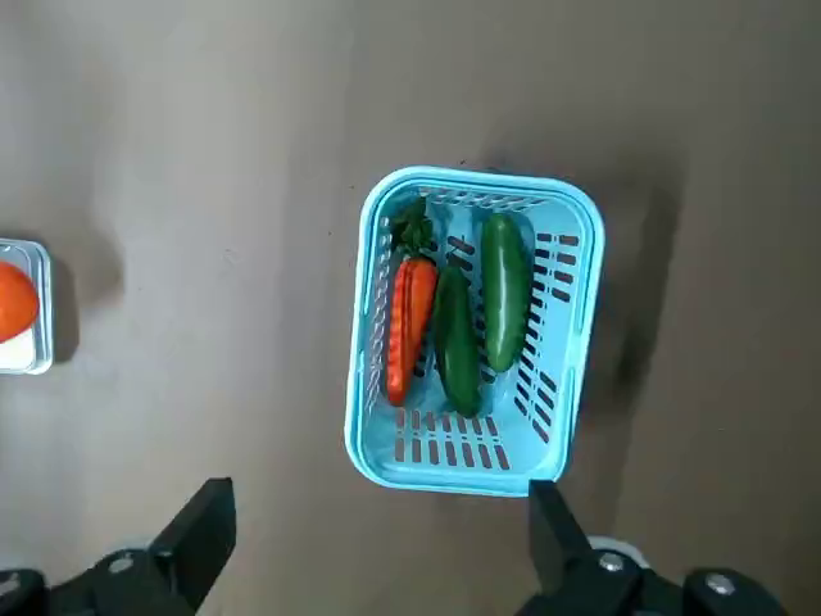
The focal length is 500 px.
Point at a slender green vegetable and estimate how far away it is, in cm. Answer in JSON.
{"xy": [506, 268], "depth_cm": 51.9}
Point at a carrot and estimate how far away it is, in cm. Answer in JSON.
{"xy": [414, 285], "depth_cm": 51.7}
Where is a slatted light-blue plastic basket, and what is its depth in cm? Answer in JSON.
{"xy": [417, 445], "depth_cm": 48.6}
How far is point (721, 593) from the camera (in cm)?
8.7
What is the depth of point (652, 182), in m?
0.543
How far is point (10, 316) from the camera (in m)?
0.471
